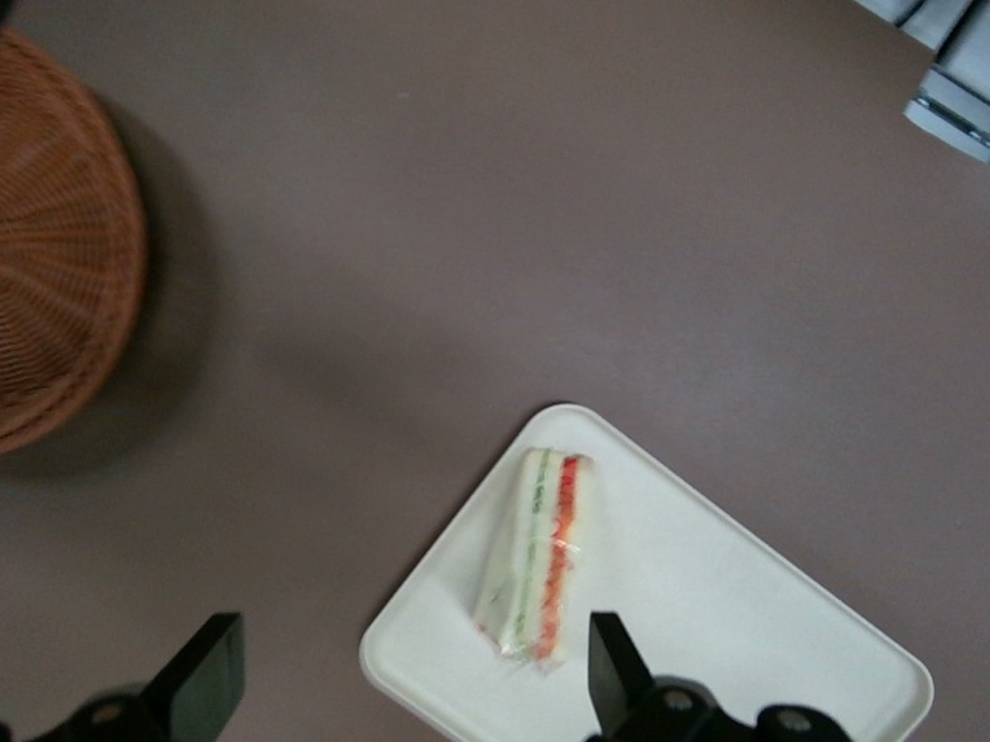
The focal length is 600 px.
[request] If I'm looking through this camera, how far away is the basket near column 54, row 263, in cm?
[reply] 42.0
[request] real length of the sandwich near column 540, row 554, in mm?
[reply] 146
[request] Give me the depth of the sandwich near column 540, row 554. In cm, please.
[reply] 39.0
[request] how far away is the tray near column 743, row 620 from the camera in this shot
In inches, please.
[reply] 17.6
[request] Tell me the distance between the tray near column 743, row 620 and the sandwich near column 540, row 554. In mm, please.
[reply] 179
